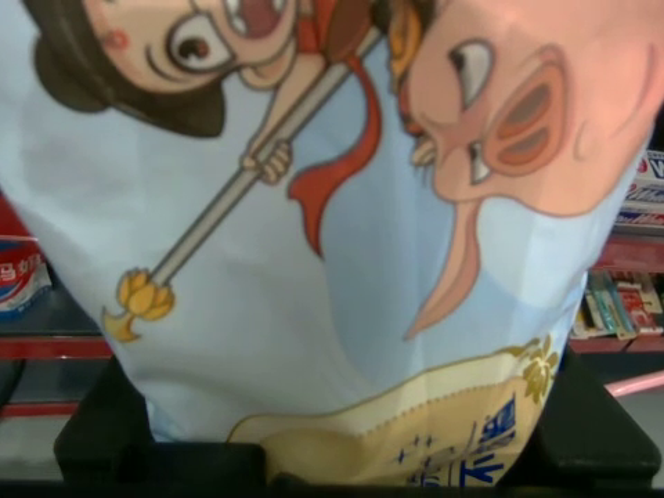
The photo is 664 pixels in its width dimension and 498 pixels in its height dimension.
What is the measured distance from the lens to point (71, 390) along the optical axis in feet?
3.15

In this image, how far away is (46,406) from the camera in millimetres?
937

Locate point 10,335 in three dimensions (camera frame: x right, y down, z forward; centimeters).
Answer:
(-48.3, 13.0, 63.7)

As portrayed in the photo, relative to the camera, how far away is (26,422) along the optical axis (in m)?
0.95

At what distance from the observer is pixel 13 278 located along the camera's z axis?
59.5 cm

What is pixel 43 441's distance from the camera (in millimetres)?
947

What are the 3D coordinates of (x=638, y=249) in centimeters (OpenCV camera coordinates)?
(33.9, 0.1, 54.0)

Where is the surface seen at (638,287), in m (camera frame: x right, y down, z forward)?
(0.697, 0.087, 1.110)

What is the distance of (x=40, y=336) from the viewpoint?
651 millimetres

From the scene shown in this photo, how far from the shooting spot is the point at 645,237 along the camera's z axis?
539mm

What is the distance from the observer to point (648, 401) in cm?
143.1

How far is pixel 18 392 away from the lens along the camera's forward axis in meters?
0.93
